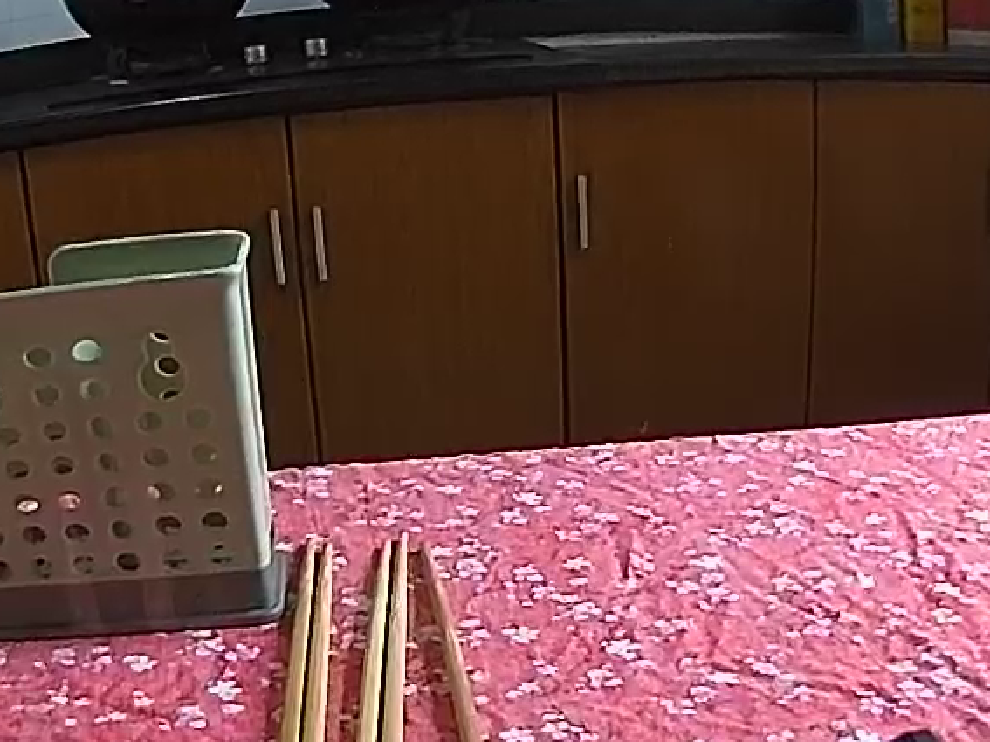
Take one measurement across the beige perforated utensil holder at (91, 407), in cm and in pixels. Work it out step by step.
Real size ≈ 15.4 cm
Edge pixels: (65, 247), (106, 629)
Size in the image = √((106 - 65)² + (629 - 247)²) = 384 px
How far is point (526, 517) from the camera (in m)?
0.487
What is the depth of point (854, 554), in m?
0.437
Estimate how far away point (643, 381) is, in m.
1.648
